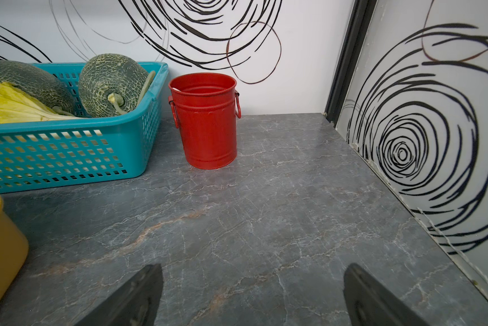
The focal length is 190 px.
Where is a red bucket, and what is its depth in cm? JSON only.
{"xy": [205, 122], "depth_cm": 26.5}
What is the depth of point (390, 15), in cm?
34.6
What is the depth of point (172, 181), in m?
0.290
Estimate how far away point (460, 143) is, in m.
0.250
